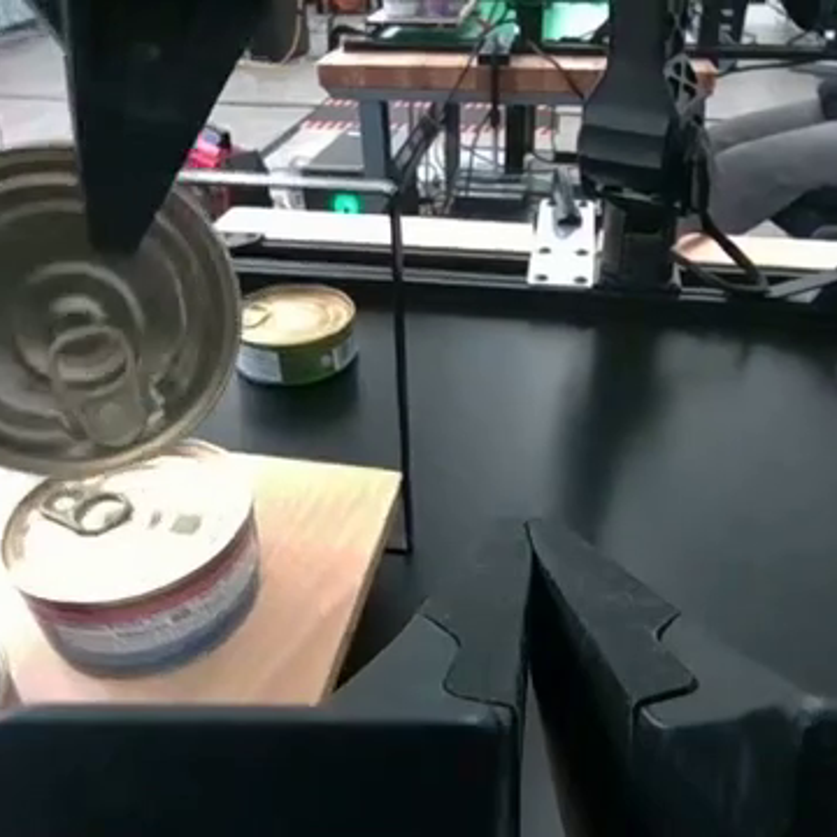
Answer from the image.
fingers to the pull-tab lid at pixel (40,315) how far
17.5 cm
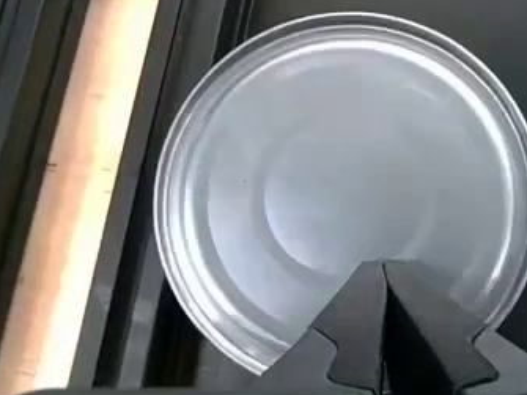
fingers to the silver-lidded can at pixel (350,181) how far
2.5 cm
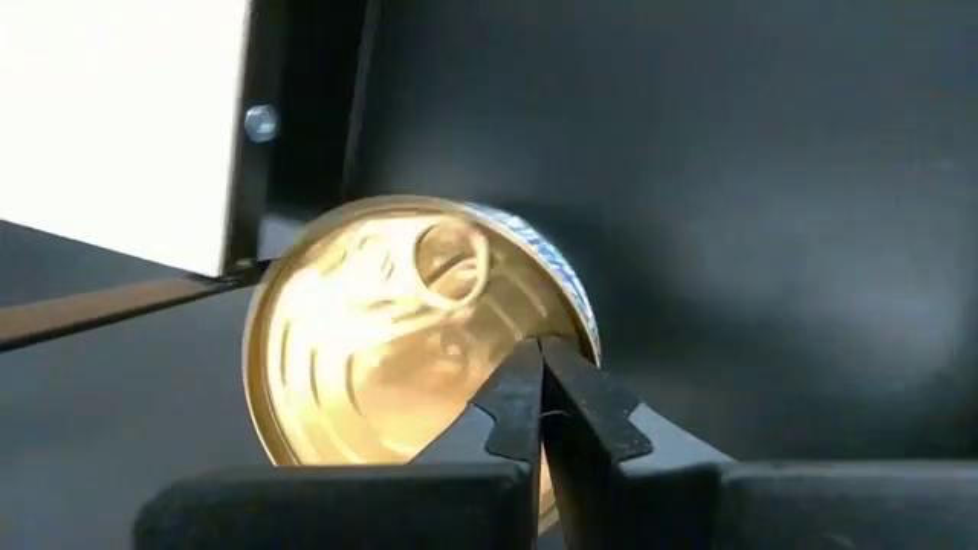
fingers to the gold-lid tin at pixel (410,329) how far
3.1 cm
